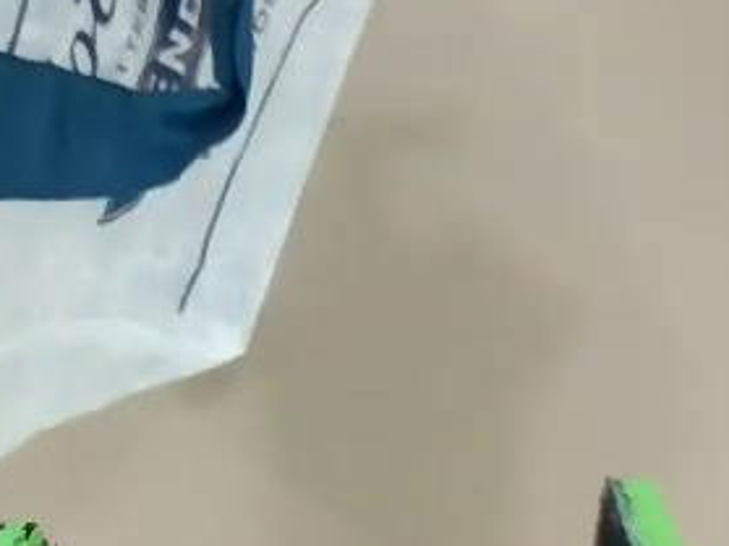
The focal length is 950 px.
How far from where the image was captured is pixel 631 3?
455mm

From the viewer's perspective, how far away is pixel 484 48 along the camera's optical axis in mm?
456

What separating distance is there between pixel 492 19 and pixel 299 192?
130 millimetres

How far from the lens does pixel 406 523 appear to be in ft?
1.510

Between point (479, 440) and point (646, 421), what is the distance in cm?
8.7

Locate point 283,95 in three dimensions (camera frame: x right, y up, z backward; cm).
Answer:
(-3.3, 7.4, -38.7)

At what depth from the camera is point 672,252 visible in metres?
0.457

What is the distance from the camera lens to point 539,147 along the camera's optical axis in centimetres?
45.7

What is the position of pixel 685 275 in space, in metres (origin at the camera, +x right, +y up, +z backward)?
(0.163, 0.000, -0.457)

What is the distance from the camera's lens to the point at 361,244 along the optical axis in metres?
0.458

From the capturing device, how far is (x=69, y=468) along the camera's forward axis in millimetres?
460

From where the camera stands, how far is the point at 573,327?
458mm

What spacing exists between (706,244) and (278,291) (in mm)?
217

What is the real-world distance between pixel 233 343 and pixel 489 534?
0.530 feet

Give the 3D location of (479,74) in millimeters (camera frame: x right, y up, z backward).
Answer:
(58, 97, -456)

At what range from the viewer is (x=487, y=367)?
18.06 inches

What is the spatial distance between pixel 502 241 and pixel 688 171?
103 millimetres

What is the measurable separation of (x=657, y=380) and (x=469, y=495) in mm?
111
